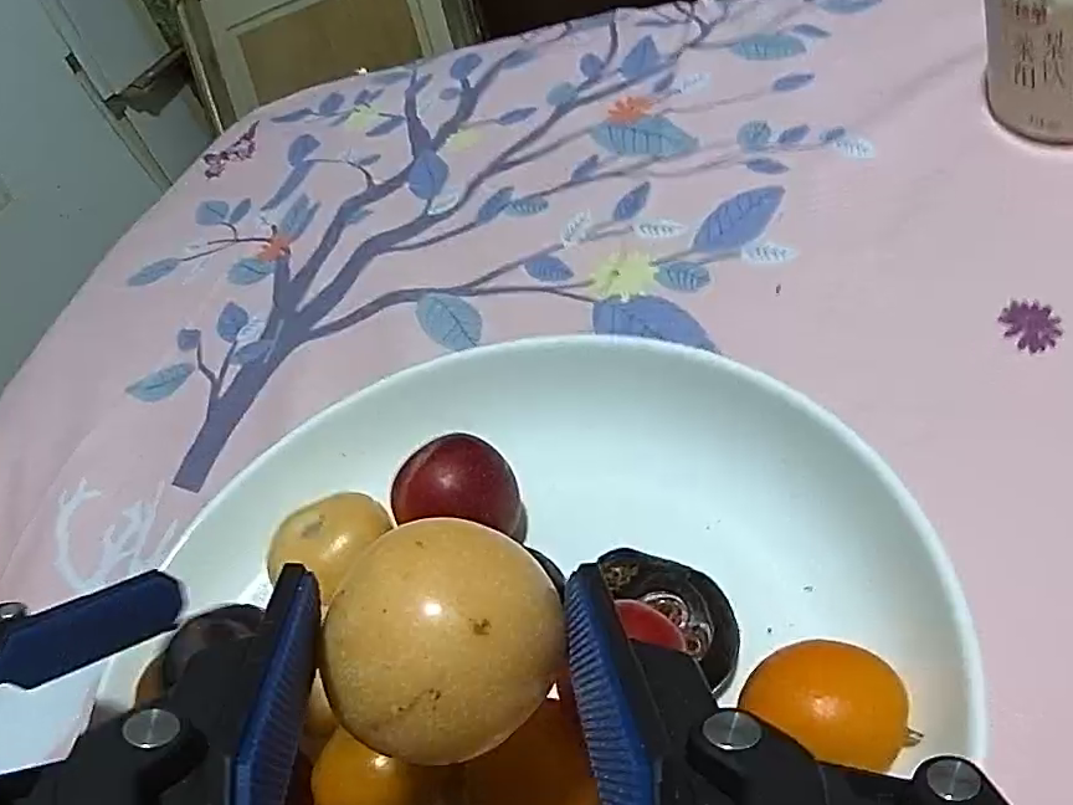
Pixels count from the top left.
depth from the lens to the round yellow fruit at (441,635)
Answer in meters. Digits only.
0.103
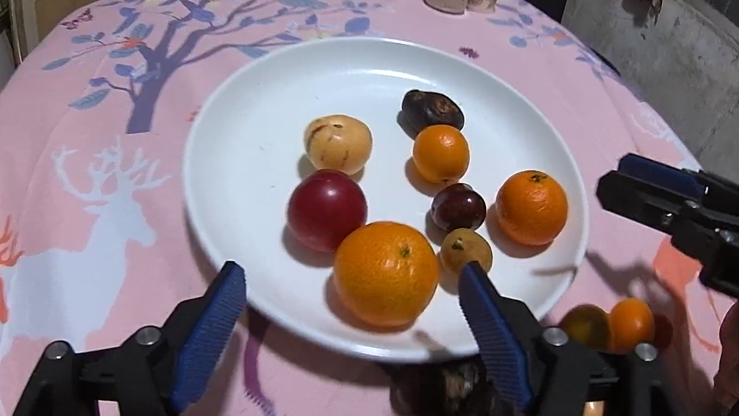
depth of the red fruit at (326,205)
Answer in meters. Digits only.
0.157
